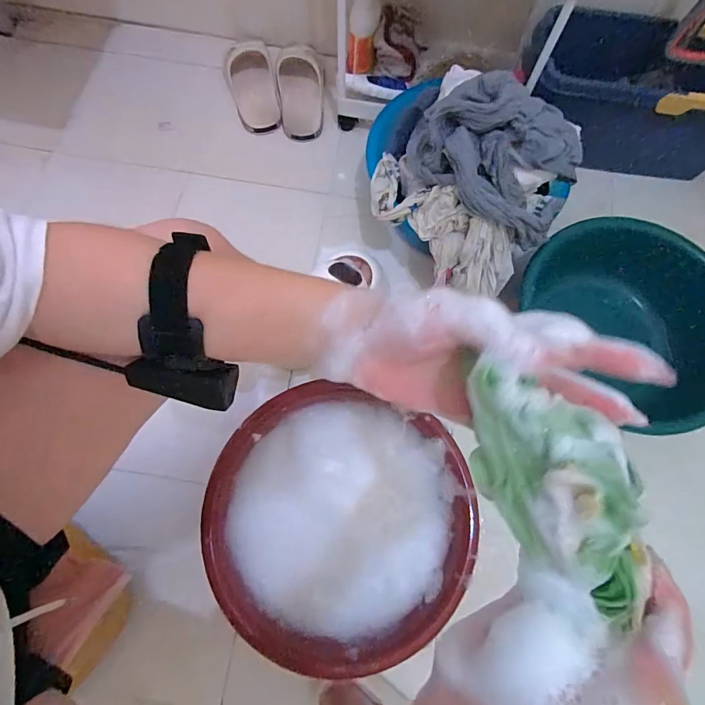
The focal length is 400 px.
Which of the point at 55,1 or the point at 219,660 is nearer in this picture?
the point at 219,660

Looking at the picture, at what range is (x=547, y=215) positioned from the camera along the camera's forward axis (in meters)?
0.65

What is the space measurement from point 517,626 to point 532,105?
0.64 metres

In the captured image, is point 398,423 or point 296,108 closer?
point 398,423

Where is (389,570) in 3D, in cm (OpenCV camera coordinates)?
(5.2, 30.4, 56.3)

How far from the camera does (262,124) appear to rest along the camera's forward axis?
33.96 inches

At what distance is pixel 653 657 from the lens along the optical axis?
0.519 ft

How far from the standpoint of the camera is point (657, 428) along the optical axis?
1.999 feet

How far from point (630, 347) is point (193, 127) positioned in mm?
962

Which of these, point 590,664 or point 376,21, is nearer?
point 590,664

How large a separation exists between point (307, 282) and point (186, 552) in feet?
1.90

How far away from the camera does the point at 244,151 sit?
0.86m

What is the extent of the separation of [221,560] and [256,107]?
2.859 feet

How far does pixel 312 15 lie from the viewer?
2.984 ft

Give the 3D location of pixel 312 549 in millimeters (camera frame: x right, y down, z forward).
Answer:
(-57, 281, 578)

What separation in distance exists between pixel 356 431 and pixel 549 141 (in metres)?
0.52

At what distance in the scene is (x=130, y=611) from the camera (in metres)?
0.60

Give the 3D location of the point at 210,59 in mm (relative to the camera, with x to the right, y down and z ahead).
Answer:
(-311, -645, 877)

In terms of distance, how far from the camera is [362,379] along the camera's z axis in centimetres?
24.1

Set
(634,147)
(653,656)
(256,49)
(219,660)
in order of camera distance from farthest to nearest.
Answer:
(256,49), (634,147), (219,660), (653,656)

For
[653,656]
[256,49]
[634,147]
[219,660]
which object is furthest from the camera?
[256,49]

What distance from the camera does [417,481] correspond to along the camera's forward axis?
22.97 inches

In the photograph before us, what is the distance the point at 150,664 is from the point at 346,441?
410 millimetres
